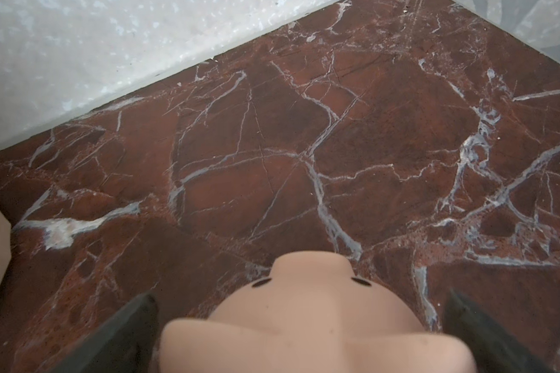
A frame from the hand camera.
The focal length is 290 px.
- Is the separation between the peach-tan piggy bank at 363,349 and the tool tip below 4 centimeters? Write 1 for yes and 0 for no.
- 1
